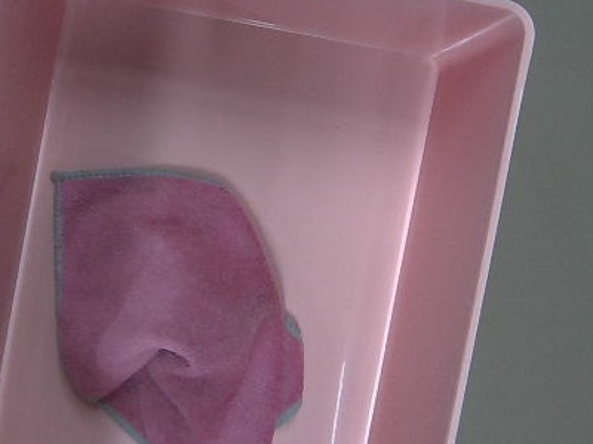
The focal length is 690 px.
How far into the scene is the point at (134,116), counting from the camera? 15.6 in
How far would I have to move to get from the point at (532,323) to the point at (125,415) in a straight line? 9.9 in
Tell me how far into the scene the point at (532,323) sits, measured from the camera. 16.9 in
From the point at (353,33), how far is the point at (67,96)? 6.7 in
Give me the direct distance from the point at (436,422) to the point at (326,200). 5.5 in
